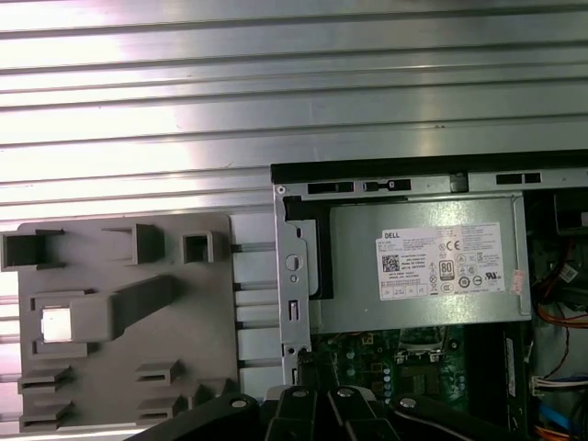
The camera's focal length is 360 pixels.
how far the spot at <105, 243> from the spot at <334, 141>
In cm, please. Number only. 26.0
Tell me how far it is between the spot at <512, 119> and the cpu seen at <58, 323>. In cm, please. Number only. 51.2
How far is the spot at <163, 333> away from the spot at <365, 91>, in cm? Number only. 32.8
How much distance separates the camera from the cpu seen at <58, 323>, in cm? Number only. 35.4
